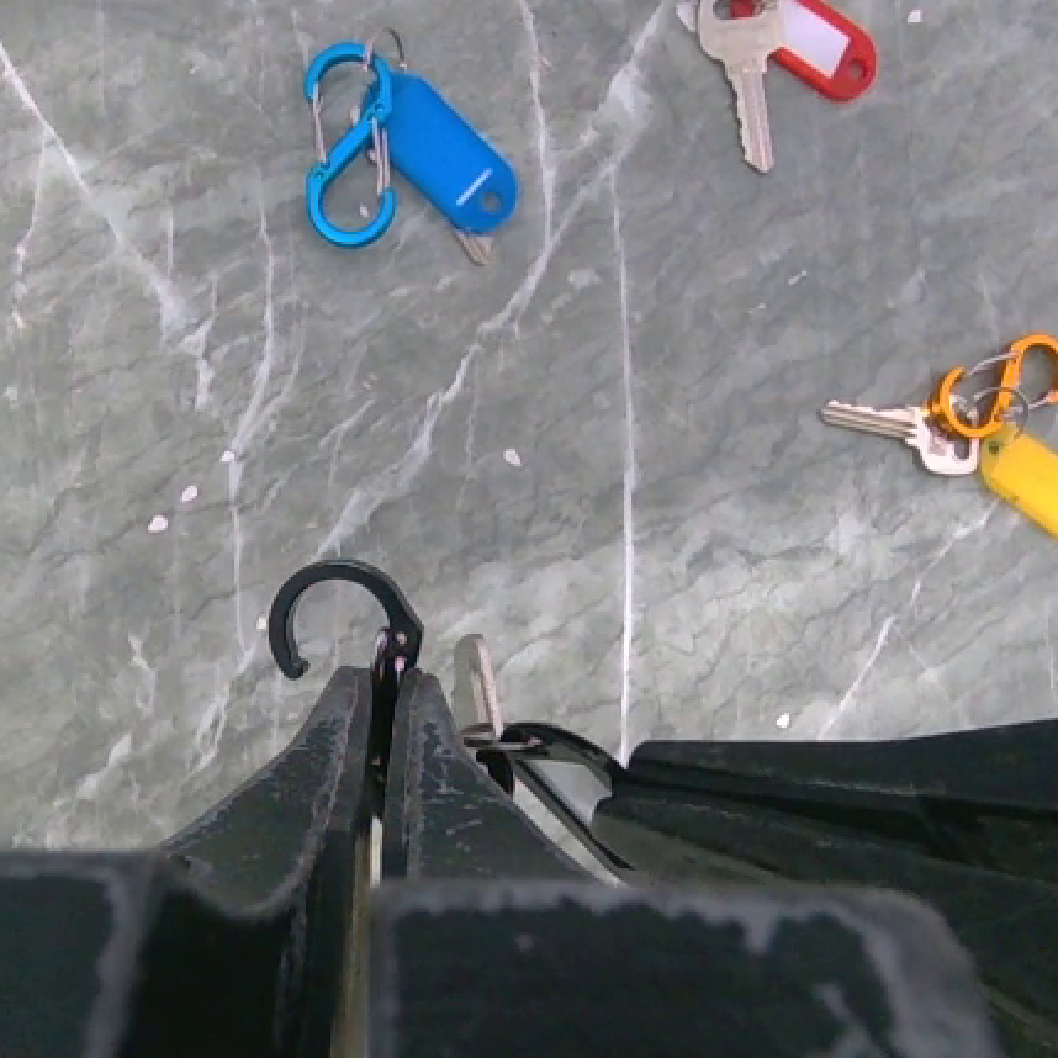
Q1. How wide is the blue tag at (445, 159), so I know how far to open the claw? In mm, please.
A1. 21

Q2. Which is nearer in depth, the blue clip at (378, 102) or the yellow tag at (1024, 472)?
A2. blue clip

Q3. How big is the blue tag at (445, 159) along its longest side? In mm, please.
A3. 39

